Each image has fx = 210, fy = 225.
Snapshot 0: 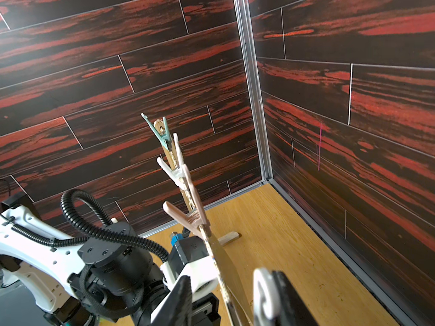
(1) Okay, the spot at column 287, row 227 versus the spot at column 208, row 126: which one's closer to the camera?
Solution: the spot at column 287, row 227
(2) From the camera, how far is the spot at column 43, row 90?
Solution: 26.2 inches
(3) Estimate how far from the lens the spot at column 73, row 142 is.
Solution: 29.3 inches
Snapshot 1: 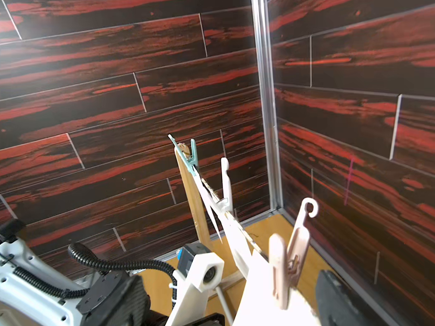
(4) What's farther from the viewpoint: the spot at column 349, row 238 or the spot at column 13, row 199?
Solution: the spot at column 13, row 199
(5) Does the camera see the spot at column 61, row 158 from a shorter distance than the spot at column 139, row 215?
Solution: yep
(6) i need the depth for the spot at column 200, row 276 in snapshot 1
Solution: 9.5 inches
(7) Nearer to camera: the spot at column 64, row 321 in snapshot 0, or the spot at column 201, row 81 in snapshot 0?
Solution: the spot at column 64, row 321 in snapshot 0
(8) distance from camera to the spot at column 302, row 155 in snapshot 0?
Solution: 26.0 inches
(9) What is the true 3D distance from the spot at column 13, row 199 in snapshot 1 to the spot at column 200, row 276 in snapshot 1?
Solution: 29.0 inches
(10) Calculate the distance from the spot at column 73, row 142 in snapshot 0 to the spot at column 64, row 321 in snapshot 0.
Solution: 19.5 inches
